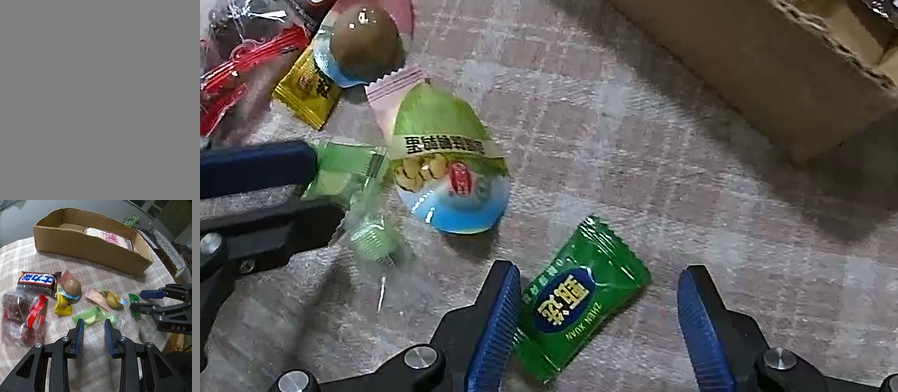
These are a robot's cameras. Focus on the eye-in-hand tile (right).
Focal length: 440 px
### i need the depth for the cardboard box located at (663, 0)
A rough figure will do.
About 4 inches from the camera.

### How wide should I open the fingers to get around the candy packet located at (582, 301)? A rough figure will do.
About 1 inch, judging by the image.

### What depth would a depth sensor at the camera report for the candy packet located at (582, 301)? A rough figure will do.
It's roughly 5 inches from the lens.

